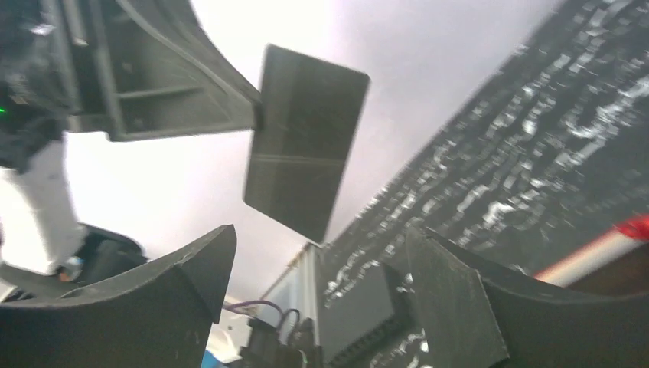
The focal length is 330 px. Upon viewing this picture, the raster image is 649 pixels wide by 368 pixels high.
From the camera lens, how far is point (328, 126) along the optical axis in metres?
0.154

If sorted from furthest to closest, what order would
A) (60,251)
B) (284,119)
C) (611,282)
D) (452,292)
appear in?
1. (60,251)
2. (611,282)
3. (284,119)
4. (452,292)

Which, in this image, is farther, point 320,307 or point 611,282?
point 320,307

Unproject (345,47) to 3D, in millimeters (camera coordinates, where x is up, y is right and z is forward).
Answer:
(263, 38, 622)

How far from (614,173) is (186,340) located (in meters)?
0.427

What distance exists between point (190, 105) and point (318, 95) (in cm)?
7.1

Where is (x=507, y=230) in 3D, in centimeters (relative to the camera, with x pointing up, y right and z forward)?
(-5.4, 22.9, 41.3)

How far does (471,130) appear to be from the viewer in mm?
575

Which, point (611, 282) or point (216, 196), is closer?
point (611, 282)

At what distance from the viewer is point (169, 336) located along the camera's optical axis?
0.297ft

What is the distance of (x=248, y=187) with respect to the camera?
176 millimetres

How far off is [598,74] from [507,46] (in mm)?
228

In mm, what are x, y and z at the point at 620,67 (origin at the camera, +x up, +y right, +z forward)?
(147, 363, 404)

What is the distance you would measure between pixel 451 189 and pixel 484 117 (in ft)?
0.466

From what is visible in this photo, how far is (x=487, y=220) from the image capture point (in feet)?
1.459

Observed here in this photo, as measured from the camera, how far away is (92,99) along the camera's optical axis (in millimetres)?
181

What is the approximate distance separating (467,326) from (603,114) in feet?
1.439

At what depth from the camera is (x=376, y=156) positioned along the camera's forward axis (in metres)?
0.736

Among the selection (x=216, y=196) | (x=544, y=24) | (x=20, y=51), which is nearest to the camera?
(x=20, y=51)

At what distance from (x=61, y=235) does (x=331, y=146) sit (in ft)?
1.240

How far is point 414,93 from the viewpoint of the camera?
673mm

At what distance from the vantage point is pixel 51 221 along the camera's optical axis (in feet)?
1.140

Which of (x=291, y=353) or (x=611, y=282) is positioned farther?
(x=291, y=353)
